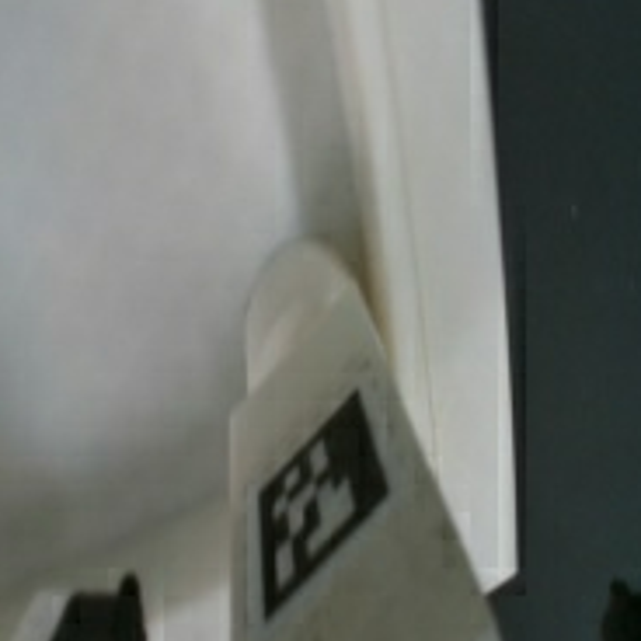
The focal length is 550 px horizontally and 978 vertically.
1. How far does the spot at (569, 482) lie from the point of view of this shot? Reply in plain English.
The camera is separated from the spot at (569, 482) by 7.2 inches.
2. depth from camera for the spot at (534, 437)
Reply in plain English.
From where the picture was taken, the spot at (534, 437) is about 6.9 inches away.
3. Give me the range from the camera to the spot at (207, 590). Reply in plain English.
The z-distance from the camera to the spot at (207, 590) is 5.4 inches.
